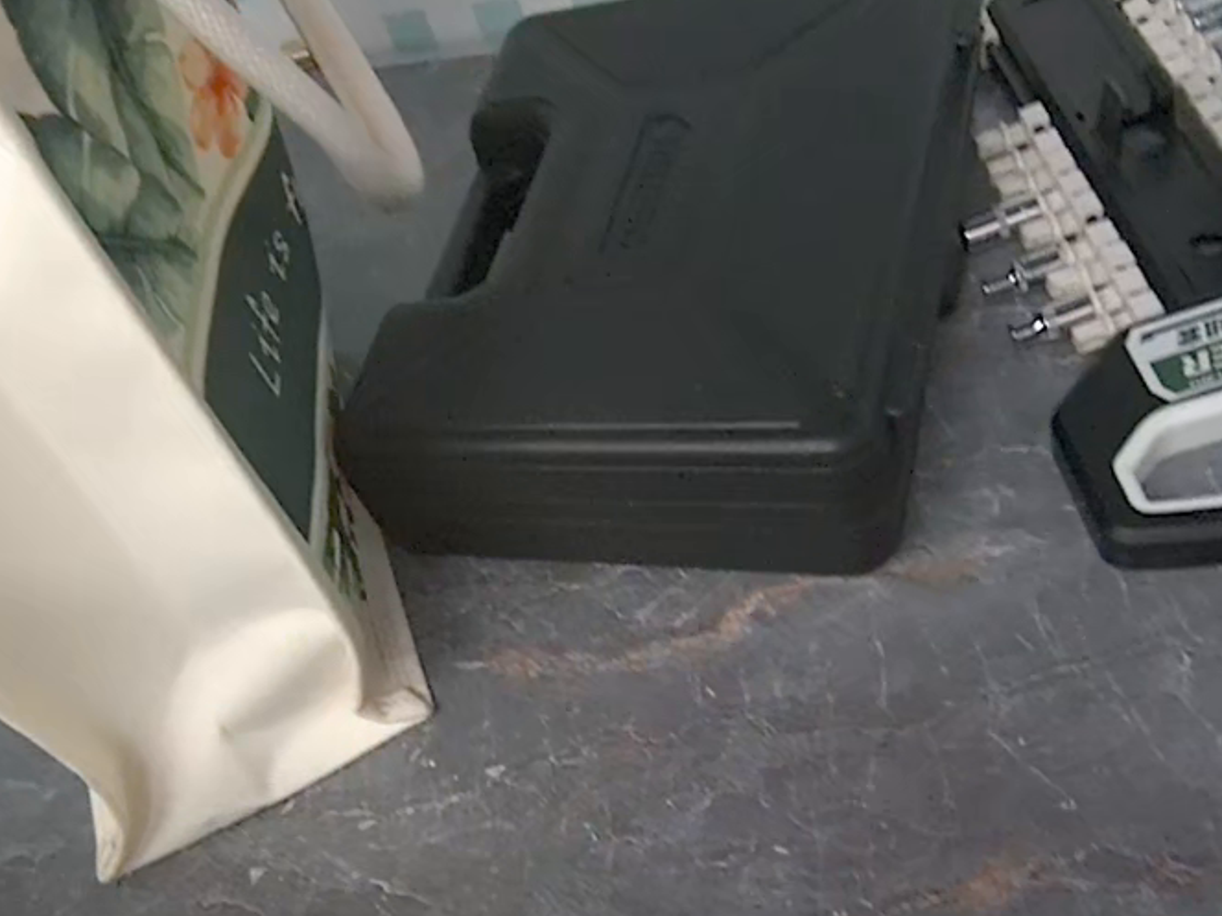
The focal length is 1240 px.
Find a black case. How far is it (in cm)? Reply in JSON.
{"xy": [651, 378], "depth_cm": 39.0}
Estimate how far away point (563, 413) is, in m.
0.396
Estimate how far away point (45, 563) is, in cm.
36.5
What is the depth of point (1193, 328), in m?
0.383
